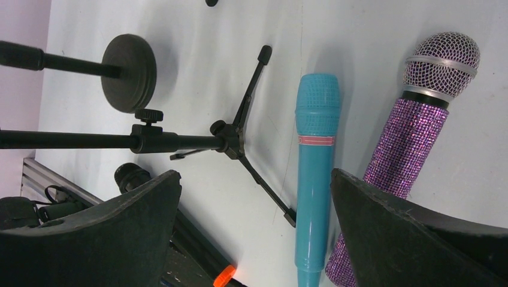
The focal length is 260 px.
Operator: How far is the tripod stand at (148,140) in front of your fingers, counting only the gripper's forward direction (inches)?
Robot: 2.0 in
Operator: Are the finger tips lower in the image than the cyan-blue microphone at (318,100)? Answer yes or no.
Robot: Yes
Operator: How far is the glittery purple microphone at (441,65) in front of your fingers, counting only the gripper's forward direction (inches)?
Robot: 3.4 in
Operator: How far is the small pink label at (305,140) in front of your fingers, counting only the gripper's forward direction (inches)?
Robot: 3.3 in
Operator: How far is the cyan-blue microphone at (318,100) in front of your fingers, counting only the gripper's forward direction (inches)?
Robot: 4.2 in
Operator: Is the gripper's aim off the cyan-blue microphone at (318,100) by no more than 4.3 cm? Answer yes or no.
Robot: No
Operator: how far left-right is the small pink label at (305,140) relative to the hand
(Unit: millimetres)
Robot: 50 mm to the right
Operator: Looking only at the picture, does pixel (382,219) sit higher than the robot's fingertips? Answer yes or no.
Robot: No
